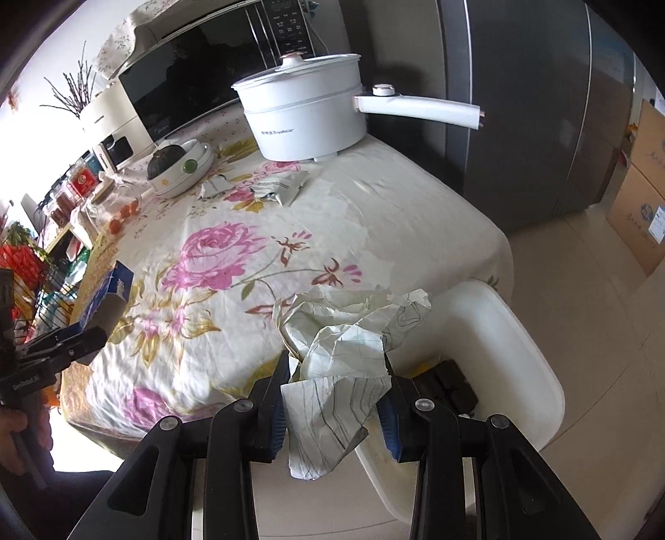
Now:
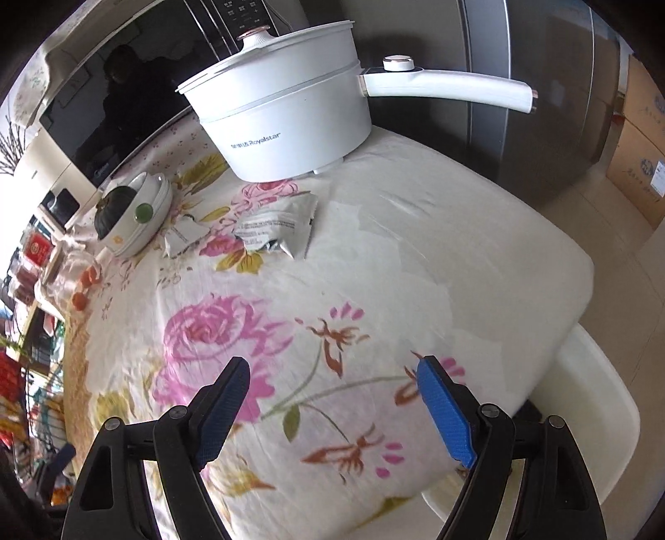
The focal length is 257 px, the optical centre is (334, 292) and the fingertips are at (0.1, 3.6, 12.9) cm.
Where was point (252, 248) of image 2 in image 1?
[258, 196]
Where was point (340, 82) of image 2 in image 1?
[341, 99]
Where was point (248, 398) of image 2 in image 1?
[227, 275]
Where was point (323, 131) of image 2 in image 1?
[323, 132]
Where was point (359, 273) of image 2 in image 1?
[318, 217]
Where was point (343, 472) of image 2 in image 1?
[266, 320]
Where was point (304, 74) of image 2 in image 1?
[318, 91]
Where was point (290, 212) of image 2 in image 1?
[288, 179]
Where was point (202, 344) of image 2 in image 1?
[209, 248]
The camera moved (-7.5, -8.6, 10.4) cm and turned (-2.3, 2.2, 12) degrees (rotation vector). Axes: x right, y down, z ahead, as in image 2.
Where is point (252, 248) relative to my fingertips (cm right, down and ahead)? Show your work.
In image 1: (258, 196)
Lens distortion: too large to triangulate
Estimated depth ≈ 23.6 cm
Right of the camera ≈ -7.8 cm
Down from the camera ≈ -4.2 cm
From the fingertips = (right, down, depth) − fingertips = (-7.8, -4.2, 23.6) − (0.1, 3.6, 12.9) = (-7.9, -7.8, 10.7) cm
Between the fingers? no
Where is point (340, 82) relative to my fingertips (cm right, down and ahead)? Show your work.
In image 1: (341, 99)
Lens distortion: too large to triangulate
Estimated depth ≈ 20.3 cm
Right of the camera ≈ 0.6 cm
Down from the camera ≈ -22.1 cm
From the fingertips = (right, down, depth) − fingertips = (0.6, -22.1, 20.3) − (0.1, 3.6, 12.9) = (0.5, -25.7, 7.4) cm
Between the fingers? no
